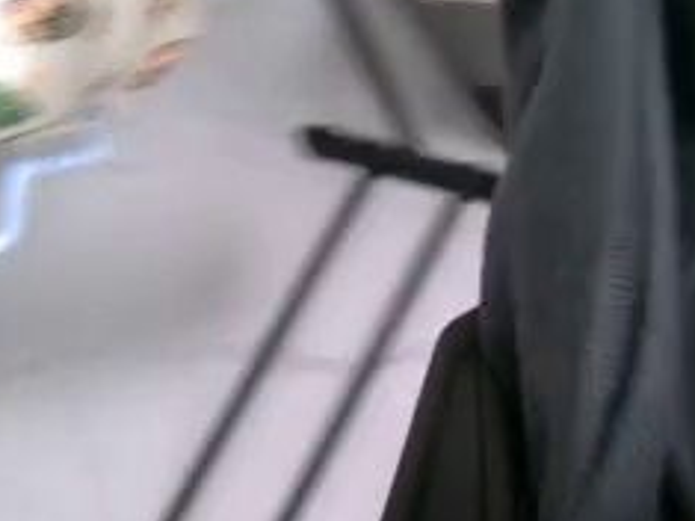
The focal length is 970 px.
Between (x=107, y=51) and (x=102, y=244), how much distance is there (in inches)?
31.84

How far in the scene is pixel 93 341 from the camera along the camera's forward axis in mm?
1388

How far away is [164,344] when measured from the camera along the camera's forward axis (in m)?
1.34

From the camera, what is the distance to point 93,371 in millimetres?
1361

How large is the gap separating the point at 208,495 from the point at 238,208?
429 millimetres

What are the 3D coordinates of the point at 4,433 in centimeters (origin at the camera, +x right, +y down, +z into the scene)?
(-47.3, 24.5, 135.8)

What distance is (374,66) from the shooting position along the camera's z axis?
3.788 feet

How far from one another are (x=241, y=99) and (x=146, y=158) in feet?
0.56

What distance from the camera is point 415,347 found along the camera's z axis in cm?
119.8

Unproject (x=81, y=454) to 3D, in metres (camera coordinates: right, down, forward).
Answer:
(-0.353, 0.263, 1.299)

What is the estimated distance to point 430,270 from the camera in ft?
4.12

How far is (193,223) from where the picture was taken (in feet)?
4.71

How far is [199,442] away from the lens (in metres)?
1.24

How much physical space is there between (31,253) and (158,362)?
323 millimetres

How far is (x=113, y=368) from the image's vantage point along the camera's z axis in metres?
1.35

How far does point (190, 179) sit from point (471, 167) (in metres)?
0.45

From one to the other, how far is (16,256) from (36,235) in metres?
0.04

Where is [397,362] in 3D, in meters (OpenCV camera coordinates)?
(0.067, 0.132, 1.205)
